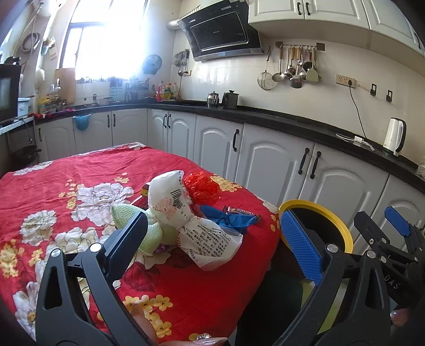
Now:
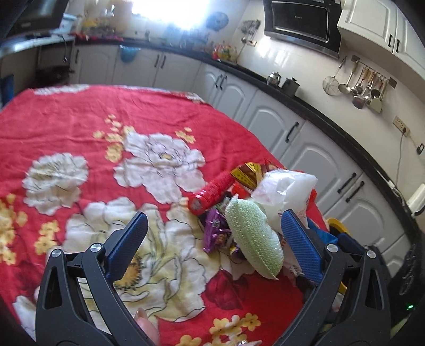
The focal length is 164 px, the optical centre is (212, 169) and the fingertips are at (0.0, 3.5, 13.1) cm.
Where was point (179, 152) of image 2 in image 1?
[115, 191]
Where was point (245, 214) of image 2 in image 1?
[119, 213]
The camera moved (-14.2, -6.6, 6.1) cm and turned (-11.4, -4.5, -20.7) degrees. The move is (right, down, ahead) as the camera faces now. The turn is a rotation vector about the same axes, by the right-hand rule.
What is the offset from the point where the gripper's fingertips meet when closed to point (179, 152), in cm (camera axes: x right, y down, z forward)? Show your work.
Same point in image 1: (115, 191)
Lens distortion: too large to triangulate
Depth ~ 30.3 cm
Right of the camera = (x - centre x) * depth / focal length = (179 - 212) * 30.3 / 164 = -6.1 cm
Down from the camera = (y - centre y) * depth / focal length = (152 - 169) * 30.3 / 164 = -3.1 cm
From the fingertips = (right, down, depth) - fingertips = (-6.1, -3.1, 30.3) - (0.0, 3.5, 13.1) = (-6.1, -6.6, 17.2) cm
Is that point where the fingertips would close? no
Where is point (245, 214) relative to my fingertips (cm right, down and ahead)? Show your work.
Same point in image 1: (119, 213)
Lens distortion: too large to triangulate
Depth ~ 13.2 cm
Right of the camera ~ 2.8 cm
Down from the camera ~ 3.8 cm
From the fingertips = (right, down, depth) - fingertips = (2.8, 3.8, 13.2) - (0.0, 3.5, 13.1) = (2.8, 0.3, 0.1) cm
Is that point where the fingertips would close? maybe
